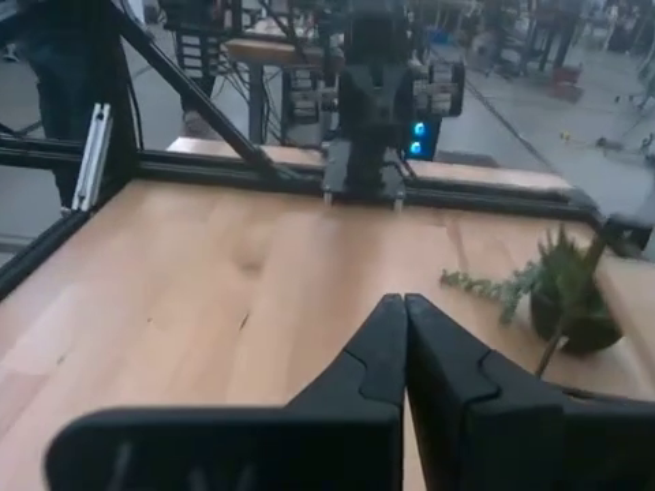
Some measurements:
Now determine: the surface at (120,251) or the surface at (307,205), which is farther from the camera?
the surface at (307,205)
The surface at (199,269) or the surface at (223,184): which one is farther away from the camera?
the surface at (223,184)
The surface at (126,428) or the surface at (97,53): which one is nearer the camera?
the surface at (126,428)
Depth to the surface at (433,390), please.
approx. 76 millimeters
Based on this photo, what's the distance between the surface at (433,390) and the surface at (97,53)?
approx. 662 millimeters
